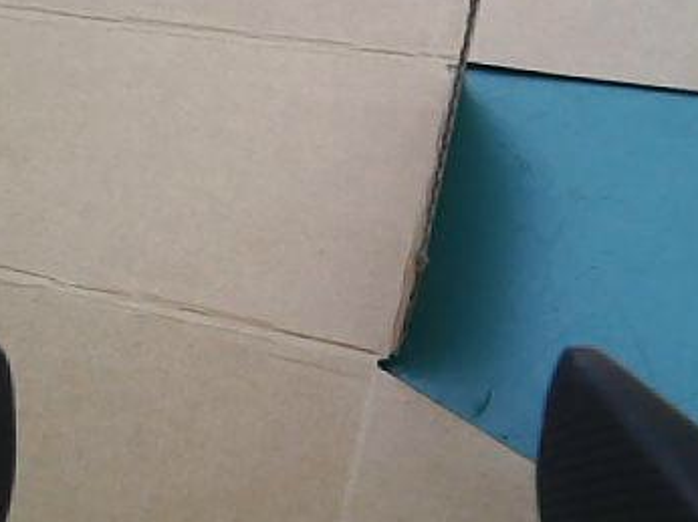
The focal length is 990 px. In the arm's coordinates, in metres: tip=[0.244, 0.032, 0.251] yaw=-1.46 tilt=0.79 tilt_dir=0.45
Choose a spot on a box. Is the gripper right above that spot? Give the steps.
Box: at (130, 119)
Going straight down, the gripper lands at: (460, 489)
Offset right in the picture: about -0.106 m
Offset up in the picture: about 0.121 m
Picture right, in the arm's axes = (cos(yaw), sin(yaw)) = (cos(-1.46), sin(-1.46)) = (0.111, -0.994)
Picture up, in the arm's axes = (-sin(yaw), cos(yaw)) = (0.994, 0.111)
Move = offset right * picture right + offset up * picture up = -0.106 * (0.111, -0.994) + 0.121 * (0.994, 0.111) = (0.109, 0.119) m
New position = tip + move = (0.244, 0.032) + (0.109, 0.119) = (0.353, 0.151) m
Distance to move = sqrt(0.109^2 + 0.119^2) = 0.161 m
Lined up (within 0.02 m)? 0.161 >= 0.02, so no
